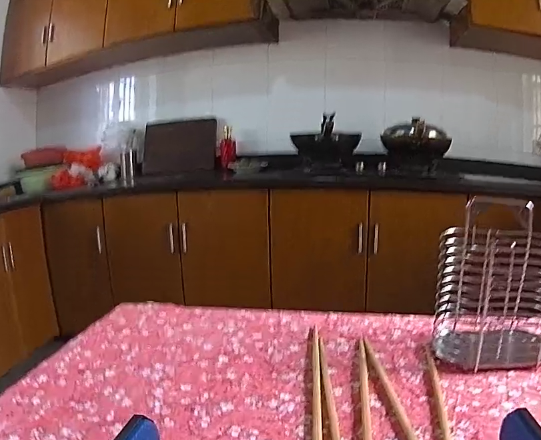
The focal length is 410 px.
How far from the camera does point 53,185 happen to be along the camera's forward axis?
2.05m

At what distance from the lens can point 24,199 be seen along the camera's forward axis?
5.705 feet

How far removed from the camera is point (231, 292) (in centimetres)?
166.1

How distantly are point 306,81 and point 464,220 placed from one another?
107.6 centimetres

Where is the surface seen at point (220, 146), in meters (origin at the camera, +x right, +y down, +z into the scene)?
(-0.263, -0.385, 2.121)

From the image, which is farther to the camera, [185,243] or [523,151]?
[523,151]

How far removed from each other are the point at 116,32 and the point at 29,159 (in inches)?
33.30

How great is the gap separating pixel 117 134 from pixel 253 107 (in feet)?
2.58

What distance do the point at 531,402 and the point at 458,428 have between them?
0.289 feet

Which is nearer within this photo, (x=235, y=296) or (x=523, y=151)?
(x=235, y=296)

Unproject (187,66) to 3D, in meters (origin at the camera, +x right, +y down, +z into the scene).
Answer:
(-0.472, -0.860, 2.156)

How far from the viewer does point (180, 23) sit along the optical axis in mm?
1750

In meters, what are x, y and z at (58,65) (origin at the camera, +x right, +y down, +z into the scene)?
(-1.177, -0.892, 1.947)

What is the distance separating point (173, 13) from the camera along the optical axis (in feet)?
5.74

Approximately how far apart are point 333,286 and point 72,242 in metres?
1.22

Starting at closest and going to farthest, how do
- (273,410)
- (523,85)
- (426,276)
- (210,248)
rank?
1. (273,410)
2. (426,276)
3. (210,248)
4. (523,85)

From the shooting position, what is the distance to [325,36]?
1.99m

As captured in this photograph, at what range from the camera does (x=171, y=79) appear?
2185 millimetres

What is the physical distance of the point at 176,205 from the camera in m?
1.65

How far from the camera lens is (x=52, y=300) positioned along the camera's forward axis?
186.1 centimetres

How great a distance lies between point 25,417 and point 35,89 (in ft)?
8.84

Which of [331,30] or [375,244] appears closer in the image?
[375,244]

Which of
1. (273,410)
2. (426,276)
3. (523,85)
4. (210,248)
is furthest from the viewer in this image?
(523,85)
